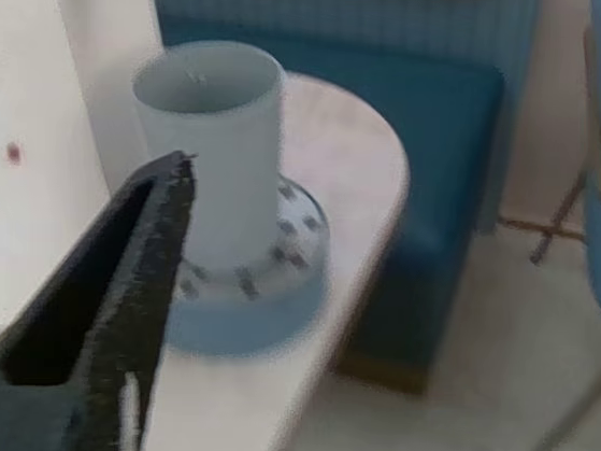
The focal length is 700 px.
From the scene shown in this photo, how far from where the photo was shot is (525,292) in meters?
1.55

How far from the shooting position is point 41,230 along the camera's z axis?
0.41m

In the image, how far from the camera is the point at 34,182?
39.8 centimetres

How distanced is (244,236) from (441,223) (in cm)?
67.4

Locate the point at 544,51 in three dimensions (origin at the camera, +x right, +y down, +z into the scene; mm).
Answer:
(482, -344, 1348)

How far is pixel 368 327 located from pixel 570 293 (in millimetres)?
627

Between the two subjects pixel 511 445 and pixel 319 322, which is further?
pixel 511 445

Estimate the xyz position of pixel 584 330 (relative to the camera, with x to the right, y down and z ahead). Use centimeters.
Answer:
(60.5, 22.4, 146.9)

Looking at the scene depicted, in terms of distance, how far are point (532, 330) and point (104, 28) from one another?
127.7 cm

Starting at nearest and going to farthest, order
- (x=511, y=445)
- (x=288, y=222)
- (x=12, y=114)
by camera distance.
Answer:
(x=12, y=114)
(x=288, y=222)
(x=511, y=445)

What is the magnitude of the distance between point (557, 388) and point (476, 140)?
0.53m

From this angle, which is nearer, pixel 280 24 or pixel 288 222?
pixel 288 222

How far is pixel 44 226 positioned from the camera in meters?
0.41

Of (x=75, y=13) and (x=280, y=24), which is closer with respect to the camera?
(x=75, y=13)

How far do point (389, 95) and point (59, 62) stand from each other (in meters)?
1.01

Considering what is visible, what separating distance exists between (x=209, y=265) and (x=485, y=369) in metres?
1.09

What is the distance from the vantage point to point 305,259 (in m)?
0.45

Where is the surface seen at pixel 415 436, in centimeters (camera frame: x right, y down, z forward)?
(21.3, 38.7, 129.2)

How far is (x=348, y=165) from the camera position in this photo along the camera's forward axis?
0.61m

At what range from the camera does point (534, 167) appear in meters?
1.52

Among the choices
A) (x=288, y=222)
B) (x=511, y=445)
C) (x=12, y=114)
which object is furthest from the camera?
(x=511, y=445)

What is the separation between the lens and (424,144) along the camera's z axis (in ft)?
3.95

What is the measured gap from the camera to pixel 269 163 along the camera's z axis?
1.306 feet
